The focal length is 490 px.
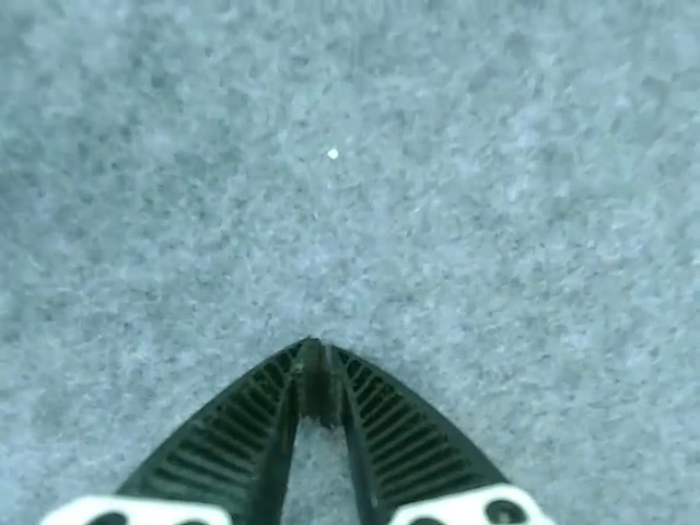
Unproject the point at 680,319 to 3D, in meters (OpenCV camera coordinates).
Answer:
(0.087, 0.016, 0.136)

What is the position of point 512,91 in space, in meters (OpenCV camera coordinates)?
(0.039, -0.046, 0.132)

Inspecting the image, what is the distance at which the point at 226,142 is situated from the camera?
131 mm

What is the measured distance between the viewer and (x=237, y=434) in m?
0.092

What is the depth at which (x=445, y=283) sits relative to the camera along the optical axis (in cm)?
13.3

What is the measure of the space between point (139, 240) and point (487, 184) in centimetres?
9.3

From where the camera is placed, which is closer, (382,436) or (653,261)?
(382,436)

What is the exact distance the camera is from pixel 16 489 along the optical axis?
12.8 centimetres

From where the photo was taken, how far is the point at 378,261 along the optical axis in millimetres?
133

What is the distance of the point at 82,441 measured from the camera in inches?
5.15

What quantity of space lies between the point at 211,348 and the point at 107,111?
0.068 metres

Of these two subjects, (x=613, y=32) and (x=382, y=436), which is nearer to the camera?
(x=382, y=436)

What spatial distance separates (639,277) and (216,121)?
0.391ft

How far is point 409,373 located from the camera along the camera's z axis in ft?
0.453

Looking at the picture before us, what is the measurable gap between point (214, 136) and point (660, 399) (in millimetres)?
142

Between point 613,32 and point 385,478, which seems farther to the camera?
point 613,32

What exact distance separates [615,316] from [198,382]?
0.369ft

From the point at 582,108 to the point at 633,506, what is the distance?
0.113m

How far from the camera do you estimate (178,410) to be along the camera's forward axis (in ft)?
0.431

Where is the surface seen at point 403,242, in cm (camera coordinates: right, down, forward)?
(1.0, -0.5, 13.2)

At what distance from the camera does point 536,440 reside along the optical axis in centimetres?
13.8
